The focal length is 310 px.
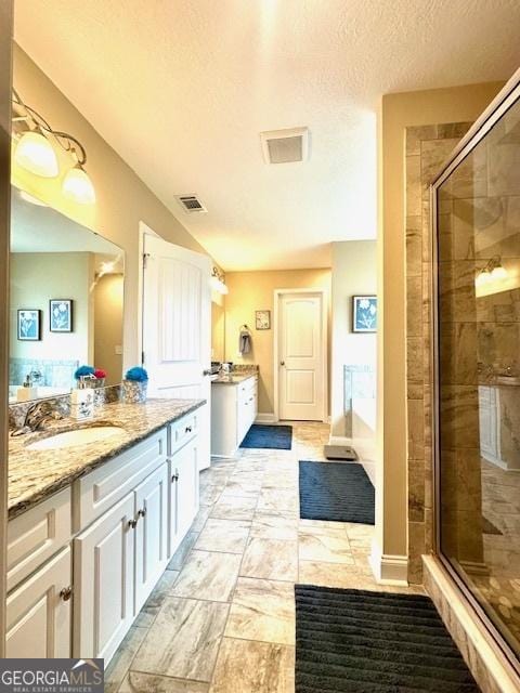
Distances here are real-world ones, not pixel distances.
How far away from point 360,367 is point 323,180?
218cm

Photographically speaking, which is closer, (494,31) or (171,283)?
(494,31)

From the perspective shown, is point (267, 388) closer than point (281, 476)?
No

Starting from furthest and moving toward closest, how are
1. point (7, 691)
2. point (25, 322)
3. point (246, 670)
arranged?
point (25, 322)
point (246, 670)
point (7, 691)

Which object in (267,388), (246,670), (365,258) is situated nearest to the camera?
(246,670)

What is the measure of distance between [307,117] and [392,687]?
8.37 feet

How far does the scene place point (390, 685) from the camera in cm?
107

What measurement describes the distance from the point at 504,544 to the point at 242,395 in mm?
2682

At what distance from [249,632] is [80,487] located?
97cm

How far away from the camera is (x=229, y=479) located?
284cm

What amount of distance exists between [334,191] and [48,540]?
2745mm

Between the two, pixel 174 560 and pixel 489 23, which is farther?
pixel 174 560

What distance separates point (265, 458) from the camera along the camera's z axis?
3.38 meters

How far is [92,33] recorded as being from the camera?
4.11ft

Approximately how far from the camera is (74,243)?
5.40 ft

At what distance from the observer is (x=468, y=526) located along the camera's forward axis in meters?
1.50

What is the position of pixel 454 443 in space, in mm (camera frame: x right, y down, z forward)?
(971, 484, 1536)

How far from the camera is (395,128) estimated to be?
1.58m

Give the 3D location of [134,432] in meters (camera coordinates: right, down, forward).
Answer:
(-0.53, 0.36, 1.29)

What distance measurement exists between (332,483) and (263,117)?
109 inches

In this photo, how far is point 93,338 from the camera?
1.81 meters

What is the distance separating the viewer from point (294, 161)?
2.11 metres

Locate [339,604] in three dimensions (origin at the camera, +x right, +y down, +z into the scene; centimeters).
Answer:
(37, 120, 142)
